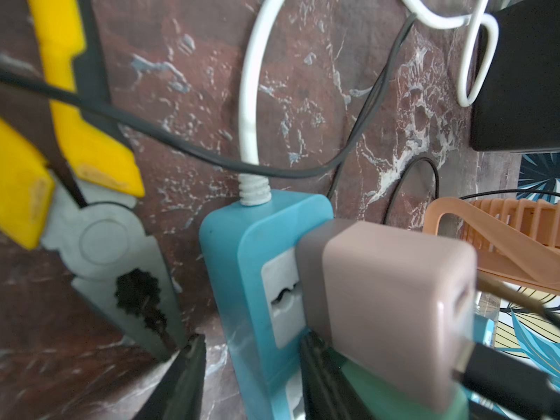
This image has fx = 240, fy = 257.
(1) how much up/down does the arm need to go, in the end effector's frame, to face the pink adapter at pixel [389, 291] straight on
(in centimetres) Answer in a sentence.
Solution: The vertical component of the pink adapter at pixel [389, 291]'s offset from the gripper axis, in the wrist image, is 3.2 cm up.
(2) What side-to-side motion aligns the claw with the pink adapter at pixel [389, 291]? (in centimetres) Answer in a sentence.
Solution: Centering the tool tip on the pink adapter at pixel [389, 291] calls for a sideways translation of 4.5 cm to the right.
